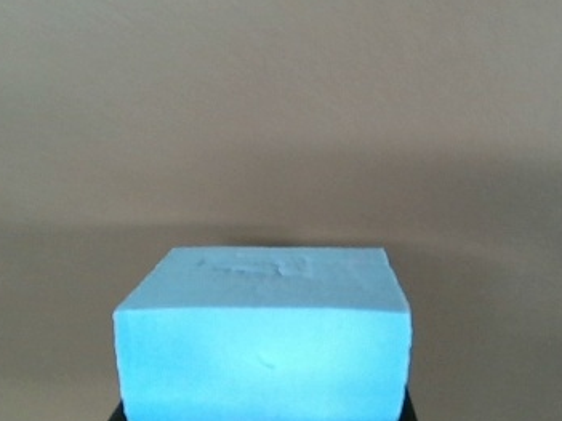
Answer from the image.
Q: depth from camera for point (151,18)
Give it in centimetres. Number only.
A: 20.8
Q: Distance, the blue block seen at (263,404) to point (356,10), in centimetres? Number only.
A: 13.4
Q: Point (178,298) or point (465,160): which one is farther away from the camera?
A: point (465,160)
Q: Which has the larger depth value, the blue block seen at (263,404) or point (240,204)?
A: point (240,204)
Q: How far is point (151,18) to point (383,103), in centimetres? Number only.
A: 8.4
